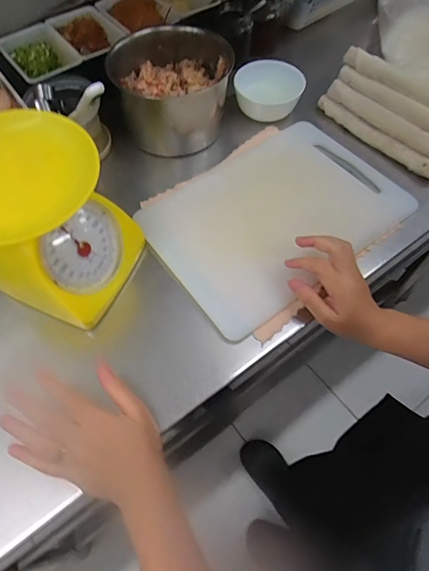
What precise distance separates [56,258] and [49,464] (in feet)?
0.64

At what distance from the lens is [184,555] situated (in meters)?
0.35

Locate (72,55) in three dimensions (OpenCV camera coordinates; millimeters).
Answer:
(-221, -358, 581)

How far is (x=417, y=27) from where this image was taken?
658mm

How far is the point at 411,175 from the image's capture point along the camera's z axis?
58.7cm

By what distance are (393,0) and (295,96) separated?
0.742 feet

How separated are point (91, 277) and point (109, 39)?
0.45 metres

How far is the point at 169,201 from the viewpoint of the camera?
534 mm

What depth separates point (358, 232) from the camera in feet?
1.76

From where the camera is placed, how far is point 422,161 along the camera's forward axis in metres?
0.56

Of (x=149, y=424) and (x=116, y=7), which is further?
(x=116, y=7)

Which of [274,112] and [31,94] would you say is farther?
[274,112]

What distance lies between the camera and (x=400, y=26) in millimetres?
649

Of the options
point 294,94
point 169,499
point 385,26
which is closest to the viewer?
point 169,499

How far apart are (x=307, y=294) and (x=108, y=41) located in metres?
0.54

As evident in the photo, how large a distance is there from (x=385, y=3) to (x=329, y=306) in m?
0.54

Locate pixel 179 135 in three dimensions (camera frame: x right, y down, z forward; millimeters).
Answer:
(-52, -222, 576)

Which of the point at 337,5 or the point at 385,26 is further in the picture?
the point at 337,5

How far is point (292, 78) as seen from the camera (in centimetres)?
61.9

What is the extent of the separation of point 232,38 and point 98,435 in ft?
2.12

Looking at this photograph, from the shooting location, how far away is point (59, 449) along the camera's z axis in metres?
0.36

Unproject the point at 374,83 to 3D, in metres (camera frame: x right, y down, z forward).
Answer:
(0.235, -0.300, 0.591)

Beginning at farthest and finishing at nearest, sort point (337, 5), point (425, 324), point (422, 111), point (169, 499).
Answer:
point (337, 5) → point (422, 111) → point (425, 324) → point (169, 499)
